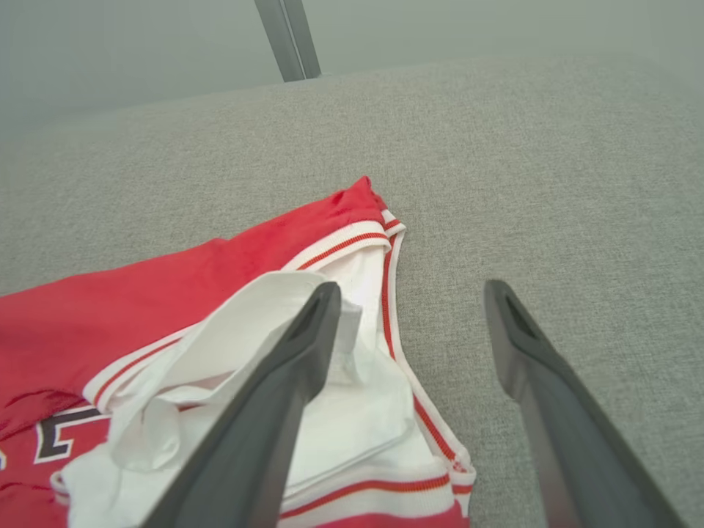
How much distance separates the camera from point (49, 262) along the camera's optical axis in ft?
0.852

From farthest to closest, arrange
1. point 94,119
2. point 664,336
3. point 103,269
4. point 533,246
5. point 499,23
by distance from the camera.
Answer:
1. point 499,23
2. point 94,119
3. point 103,269
4. point 533,246
5. point 664,336

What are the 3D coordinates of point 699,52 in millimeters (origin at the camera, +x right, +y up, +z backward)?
(598, 369, -533)

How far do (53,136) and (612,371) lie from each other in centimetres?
51.3

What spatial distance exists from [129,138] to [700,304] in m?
0.443

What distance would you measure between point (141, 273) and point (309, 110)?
190mm

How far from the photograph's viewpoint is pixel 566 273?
0.182 metres

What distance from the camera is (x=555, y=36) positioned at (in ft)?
1.789

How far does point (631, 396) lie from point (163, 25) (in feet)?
2.458

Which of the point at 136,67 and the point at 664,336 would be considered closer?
the point at 664,336

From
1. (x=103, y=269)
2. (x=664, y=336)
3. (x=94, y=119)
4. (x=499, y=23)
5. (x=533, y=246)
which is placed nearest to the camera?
(x=664, y=336)

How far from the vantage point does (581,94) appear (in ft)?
0.910

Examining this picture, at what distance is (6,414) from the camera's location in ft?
0.611

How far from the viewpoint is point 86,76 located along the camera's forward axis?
663mm

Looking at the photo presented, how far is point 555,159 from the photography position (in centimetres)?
23.4

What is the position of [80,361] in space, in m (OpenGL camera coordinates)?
(-0.131, -0.048, -0.188)

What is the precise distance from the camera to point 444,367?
6.56 inches

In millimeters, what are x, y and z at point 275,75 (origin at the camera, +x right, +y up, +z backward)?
(-133, 329, -645)

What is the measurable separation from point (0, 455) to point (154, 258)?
0.385 feet

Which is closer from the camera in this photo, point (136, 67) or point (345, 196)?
point (345, 196)

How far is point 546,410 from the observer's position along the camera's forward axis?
0.214 feet

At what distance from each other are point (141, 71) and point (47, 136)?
0.332 metres

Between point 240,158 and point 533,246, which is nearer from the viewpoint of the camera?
point 533,246
